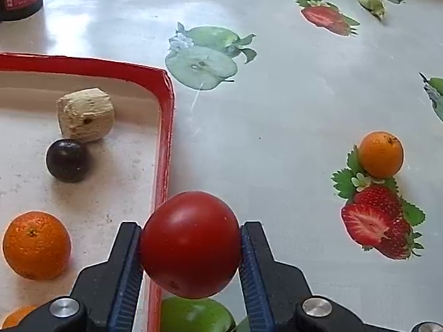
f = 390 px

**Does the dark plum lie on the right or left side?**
left

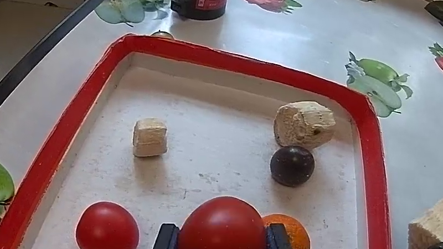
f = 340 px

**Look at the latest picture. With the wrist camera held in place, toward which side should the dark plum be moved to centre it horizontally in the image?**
left

